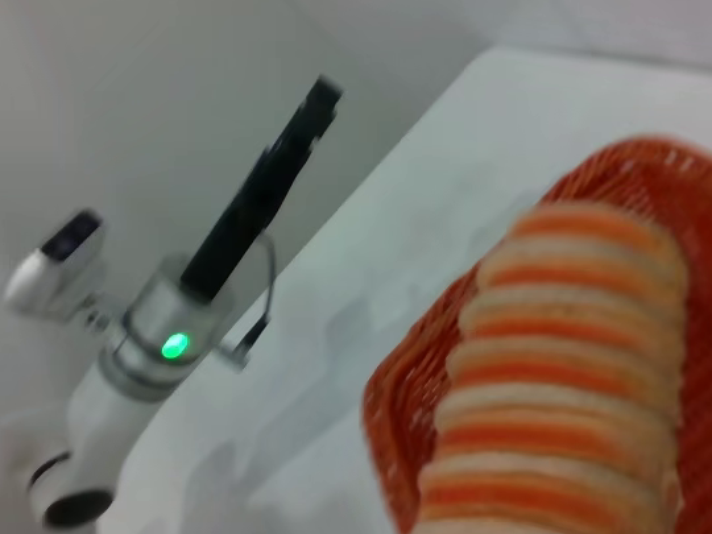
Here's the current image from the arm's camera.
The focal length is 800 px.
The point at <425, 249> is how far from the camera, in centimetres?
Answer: 64.9
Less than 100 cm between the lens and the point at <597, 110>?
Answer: yes
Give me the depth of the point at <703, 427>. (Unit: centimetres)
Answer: 38.0
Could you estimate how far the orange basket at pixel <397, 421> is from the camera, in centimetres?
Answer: 44.9
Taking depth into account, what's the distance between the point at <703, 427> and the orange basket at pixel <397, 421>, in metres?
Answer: 0.155
